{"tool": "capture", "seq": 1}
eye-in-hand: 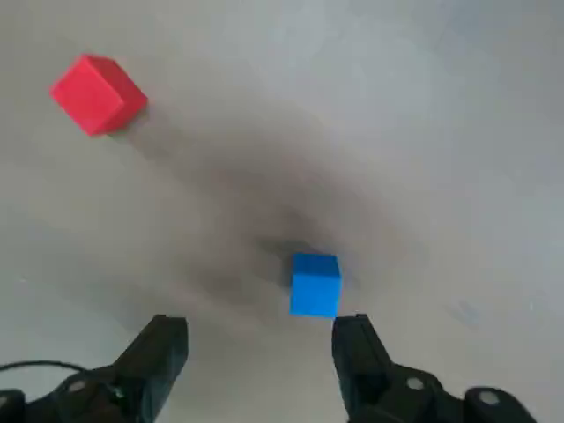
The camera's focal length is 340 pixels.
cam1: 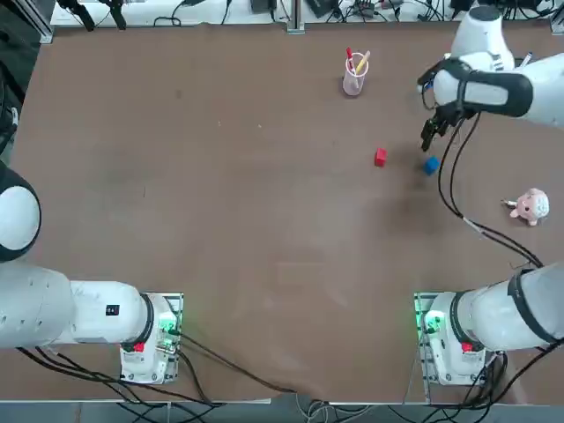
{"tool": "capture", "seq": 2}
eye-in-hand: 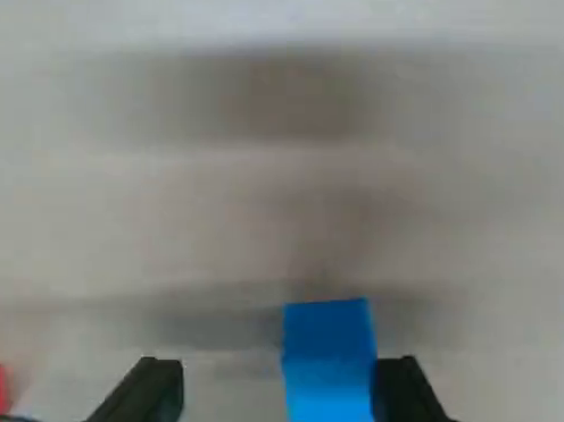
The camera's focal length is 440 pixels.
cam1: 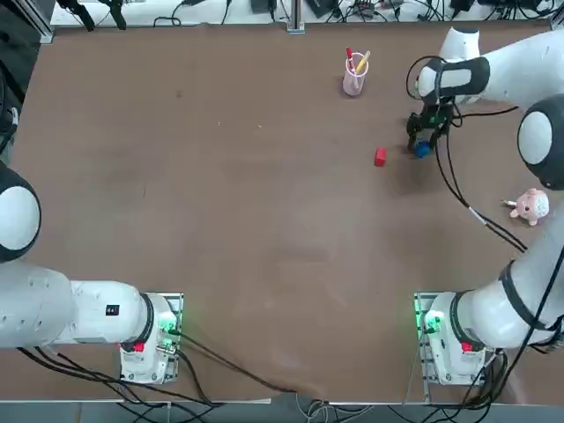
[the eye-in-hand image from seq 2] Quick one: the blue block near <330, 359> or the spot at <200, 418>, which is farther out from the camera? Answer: spot at <200, 418>
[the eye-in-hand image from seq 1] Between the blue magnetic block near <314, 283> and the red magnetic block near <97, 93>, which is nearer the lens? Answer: red magnetic block
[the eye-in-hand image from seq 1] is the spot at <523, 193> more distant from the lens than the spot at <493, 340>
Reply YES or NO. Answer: NO
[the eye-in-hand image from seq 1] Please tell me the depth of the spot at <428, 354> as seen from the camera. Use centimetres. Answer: 30.8
